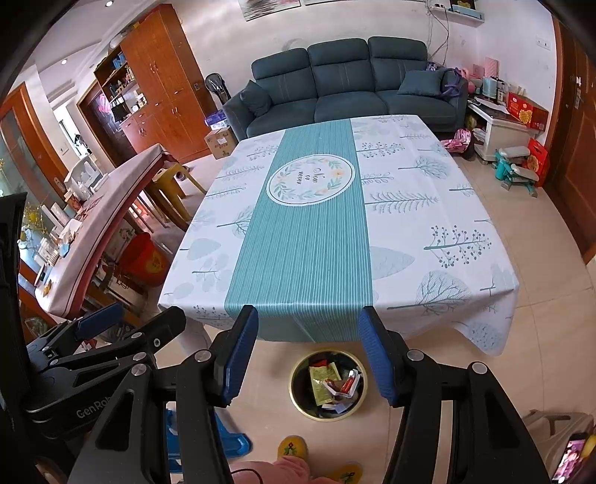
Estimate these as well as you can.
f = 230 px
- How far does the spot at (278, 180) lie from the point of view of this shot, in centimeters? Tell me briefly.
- The depth of the spot at (278, 180) is 54.3 cm.
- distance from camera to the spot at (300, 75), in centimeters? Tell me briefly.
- The depth of the spot at (300, 75) is 174.1 cm.
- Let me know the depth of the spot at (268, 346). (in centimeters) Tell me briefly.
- From the viewpoint of this photo, the spot at (268, 346) is 98.8 cm away.
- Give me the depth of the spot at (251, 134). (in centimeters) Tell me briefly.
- The spot at (251, 134) is at a depth of 175.8 cm.
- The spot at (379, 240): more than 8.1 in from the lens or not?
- Yes.
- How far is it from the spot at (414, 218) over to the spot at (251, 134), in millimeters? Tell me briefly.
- The spot at (414, 218) and the spot at (251, 134) sit about 1826 mm from each other.
